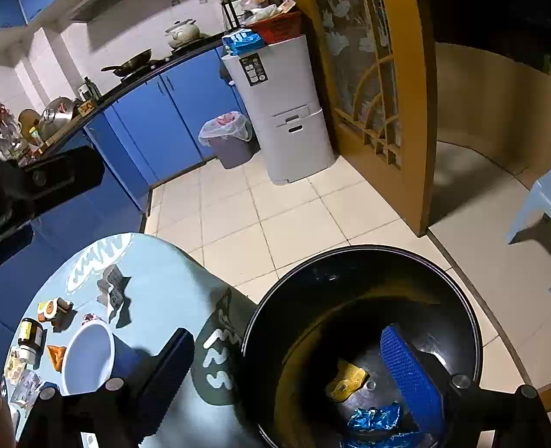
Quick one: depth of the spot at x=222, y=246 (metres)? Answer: 1.172
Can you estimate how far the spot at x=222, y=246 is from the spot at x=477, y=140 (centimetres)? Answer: 144.7
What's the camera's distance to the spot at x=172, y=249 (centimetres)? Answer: 31.2
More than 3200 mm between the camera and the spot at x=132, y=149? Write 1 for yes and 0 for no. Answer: 0
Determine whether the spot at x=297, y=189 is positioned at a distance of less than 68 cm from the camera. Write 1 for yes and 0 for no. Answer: 0
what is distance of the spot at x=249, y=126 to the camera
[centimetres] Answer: 157.2
